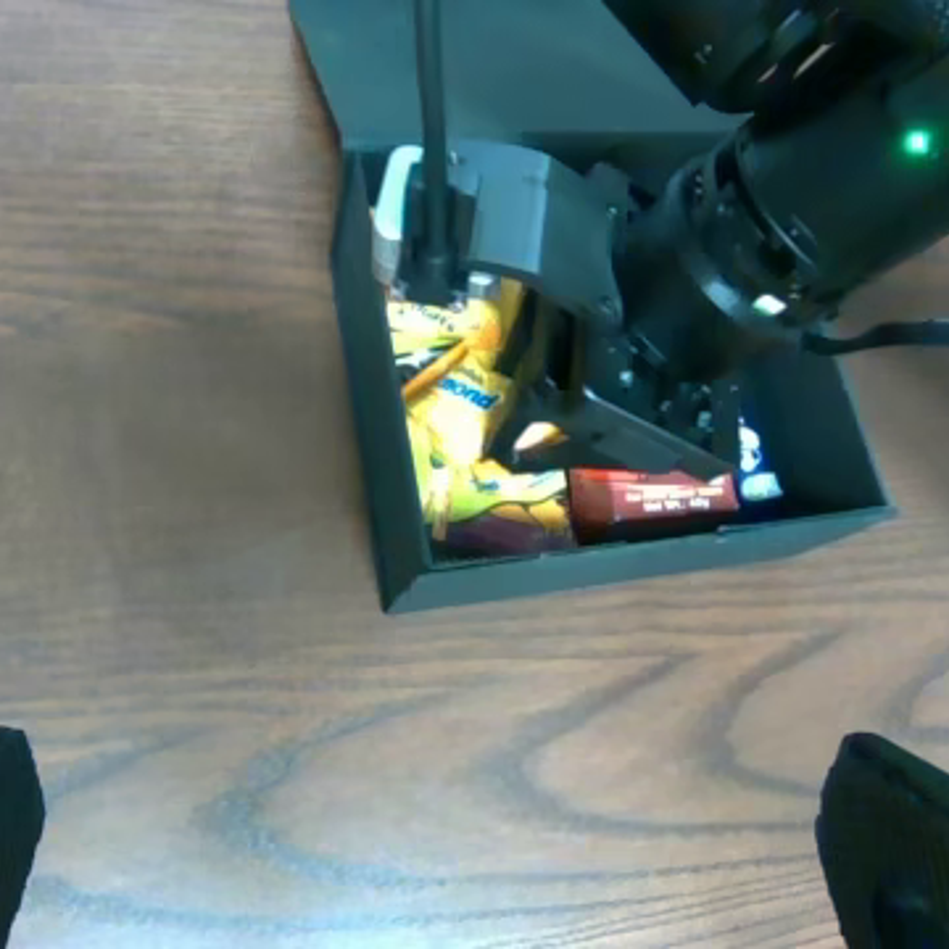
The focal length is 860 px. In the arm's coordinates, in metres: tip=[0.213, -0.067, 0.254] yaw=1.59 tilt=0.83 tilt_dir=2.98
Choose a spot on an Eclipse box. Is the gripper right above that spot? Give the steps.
Eclipse box: pixel (560, 90)
Where the gripper would land: (290, 790)
Error right in the picture ≈ 0.105 m
Error up in the picture ≈ 0.314 m
Picture right, in the arm's axes = (cos(yaw), sin(yaw)) = (cos(1.59), sin(1.59)) = (-0.019, 1.000)
Picture up, in the arm's axes = (-sin(yaw), cos(yaw)) = (-1.000, -0.019)
Move = error right * picture right + error up * picture up = 0.105 * (-0.019, 1.000) + 0.314 * (-1.000, -0.019) = (-0.316, 0.099) m
Goal = tip + move = (0.213, -0.067) + (-0.316, 0.099) = (-0.103, 0.032) m
Length of the move = sqrt((-0.316)^2 + 0.099^2) = 0.331 m
Lined up (within 0.02 m)? 0.331 >= 0.02, so no
